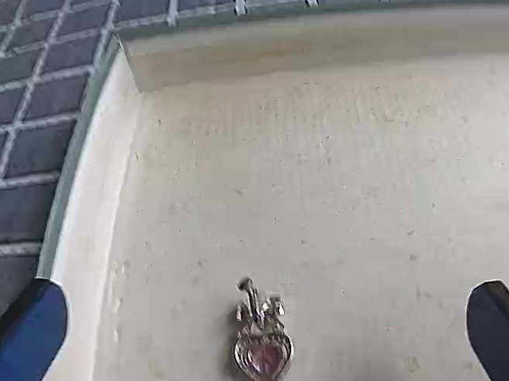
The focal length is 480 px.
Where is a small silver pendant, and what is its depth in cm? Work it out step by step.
Position in the image: (262, 345)
Endpoints: (237, 332), (288, 336)
Apparent size = sqrt((288 - 237)^2 + (336 - 332)^2) = 51 px
Physical size ≈ 1.6 cm
Depth = focal length * physical size / apparent size = 480 * 1.6 / 51 = 15.1 cm
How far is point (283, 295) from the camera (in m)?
0.16
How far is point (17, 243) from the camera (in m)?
0.19
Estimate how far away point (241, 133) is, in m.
0.21
